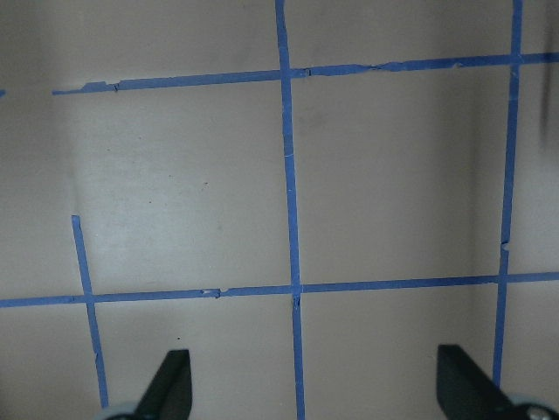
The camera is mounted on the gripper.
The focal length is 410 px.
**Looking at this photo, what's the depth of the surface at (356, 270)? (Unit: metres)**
Close to 0.471 m.

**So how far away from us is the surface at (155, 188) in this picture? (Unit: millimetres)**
Depth: 455 mm.

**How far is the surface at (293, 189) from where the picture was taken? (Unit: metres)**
0.452 m or so.

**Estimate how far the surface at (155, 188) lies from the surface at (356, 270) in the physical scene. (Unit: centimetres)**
24.7 cm or so.

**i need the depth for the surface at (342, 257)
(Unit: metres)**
The depth is 0.468 m.

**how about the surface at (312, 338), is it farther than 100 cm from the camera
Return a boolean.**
false

